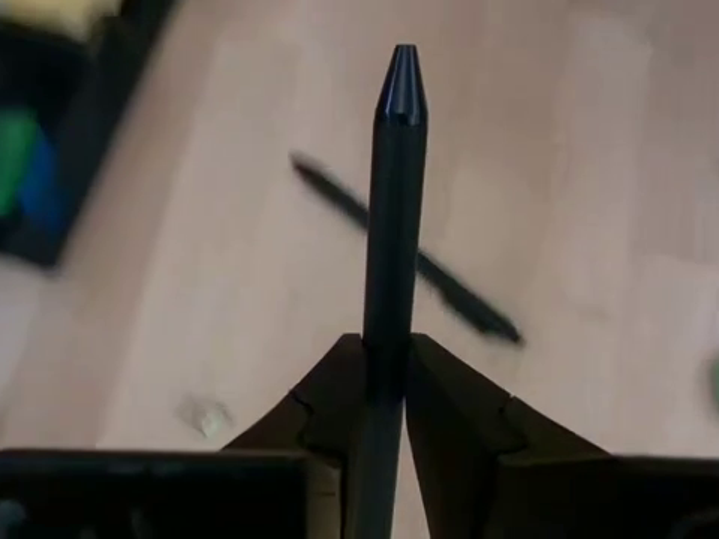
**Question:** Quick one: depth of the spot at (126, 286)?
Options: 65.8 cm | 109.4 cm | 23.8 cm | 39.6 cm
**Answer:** 23.8 cm

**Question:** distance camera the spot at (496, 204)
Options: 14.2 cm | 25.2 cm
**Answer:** 25.2 cm

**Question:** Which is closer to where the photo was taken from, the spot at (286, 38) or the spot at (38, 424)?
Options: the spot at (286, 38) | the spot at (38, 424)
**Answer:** the spot at (38, 424)

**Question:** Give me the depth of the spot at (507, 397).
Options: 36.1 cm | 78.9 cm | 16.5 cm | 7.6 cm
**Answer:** 7.6 cm

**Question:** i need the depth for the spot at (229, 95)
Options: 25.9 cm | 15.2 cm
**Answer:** 25.9 cm

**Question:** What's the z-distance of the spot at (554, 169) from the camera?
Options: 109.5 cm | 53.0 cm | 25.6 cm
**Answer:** 25.6 cm

